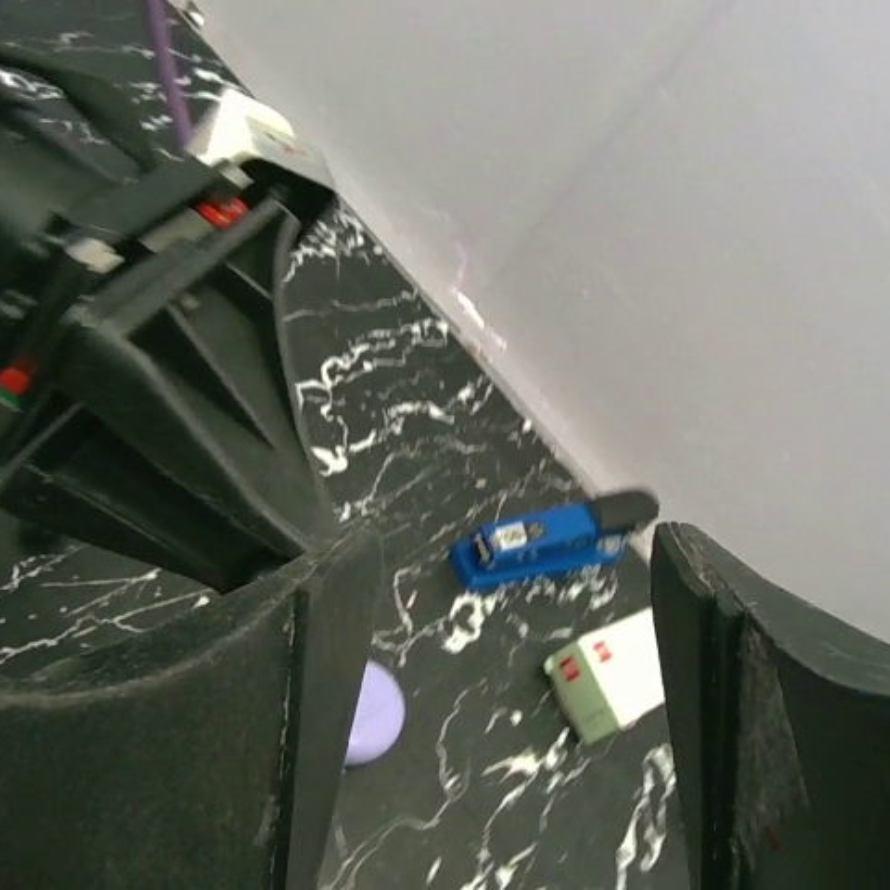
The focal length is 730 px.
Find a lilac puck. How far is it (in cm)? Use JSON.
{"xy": [379, 718], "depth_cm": 34.9}
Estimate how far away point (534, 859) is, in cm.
37.8
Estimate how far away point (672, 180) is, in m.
0.504
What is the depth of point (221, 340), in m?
0.202
